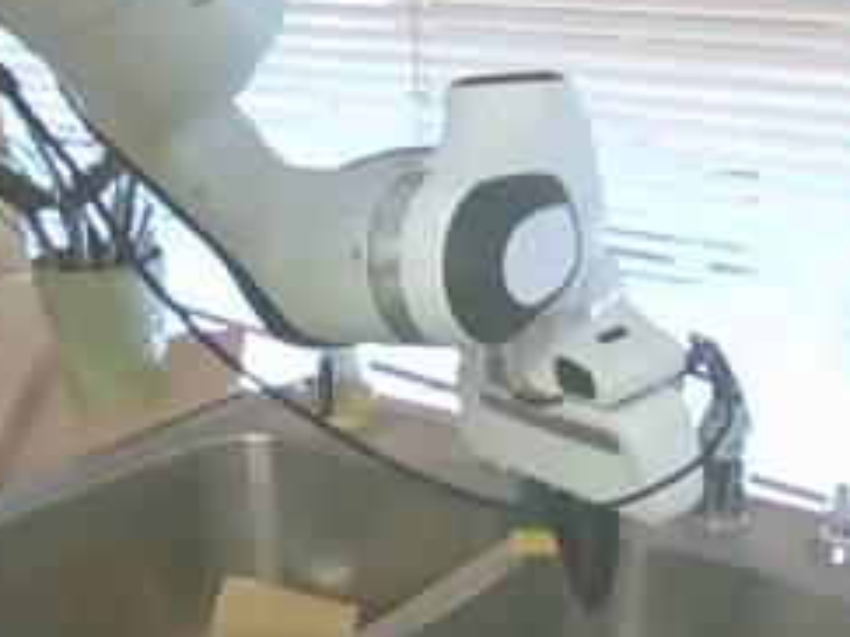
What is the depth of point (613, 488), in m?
0.81
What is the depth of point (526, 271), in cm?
69.9
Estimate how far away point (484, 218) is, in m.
0.68
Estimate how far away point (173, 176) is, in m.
0.65
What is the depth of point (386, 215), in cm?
69.2
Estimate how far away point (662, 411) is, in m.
0.78
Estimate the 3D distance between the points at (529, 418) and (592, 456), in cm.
6.4
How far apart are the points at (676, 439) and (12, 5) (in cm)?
41.6
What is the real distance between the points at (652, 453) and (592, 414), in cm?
4.0
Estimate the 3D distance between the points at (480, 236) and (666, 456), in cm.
17.6
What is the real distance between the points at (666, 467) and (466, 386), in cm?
17.8
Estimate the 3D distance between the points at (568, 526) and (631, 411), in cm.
13.3
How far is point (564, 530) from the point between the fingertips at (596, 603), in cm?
6.0
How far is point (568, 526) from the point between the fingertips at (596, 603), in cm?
6.4
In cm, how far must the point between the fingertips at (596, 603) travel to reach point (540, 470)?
10.5
